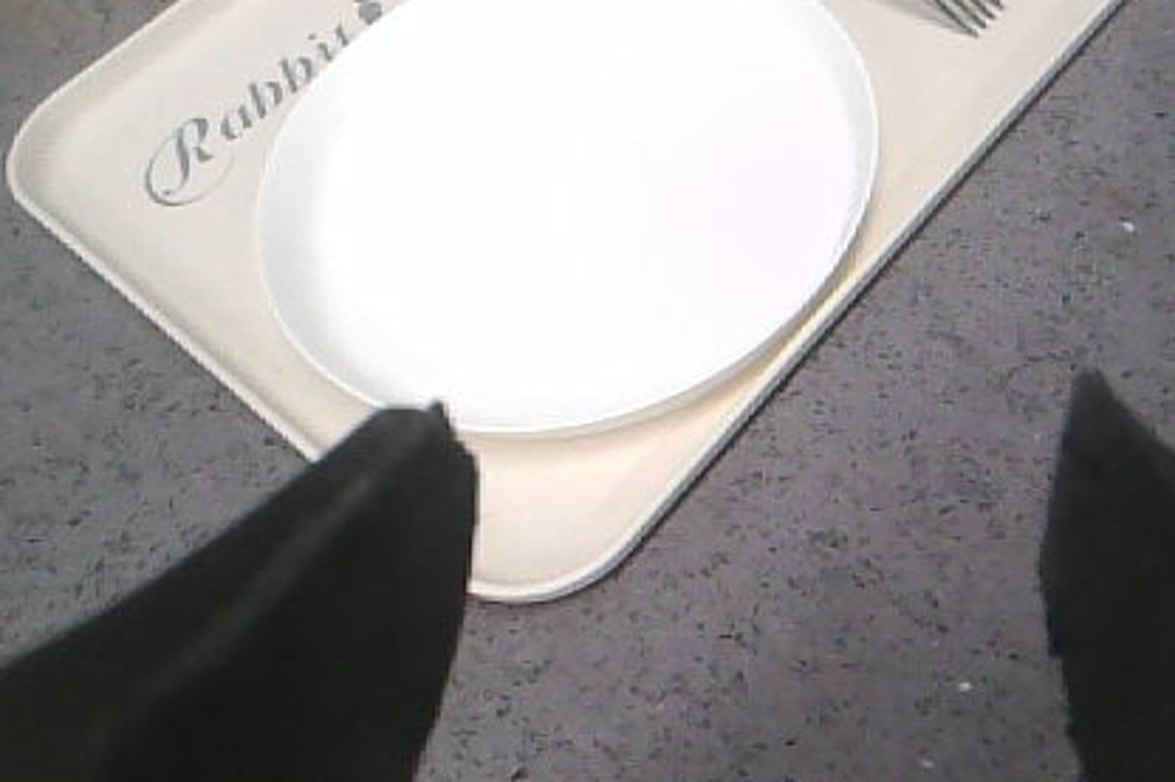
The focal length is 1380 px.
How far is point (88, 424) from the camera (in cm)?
39.4
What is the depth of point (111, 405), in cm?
39.7
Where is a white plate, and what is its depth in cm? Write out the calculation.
Position in the image: (583, 170)
Opposite edges: (260, 264), (874, 110)
Size in pixels = √((874 - 260)² + (264 - 110)²) = 633 px
True size ≈ 18.1 cm
Depth = focal length × true size / size in pixels = 1380 × 18.1 / 633 = 39.5 cm
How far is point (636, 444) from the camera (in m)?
0.36
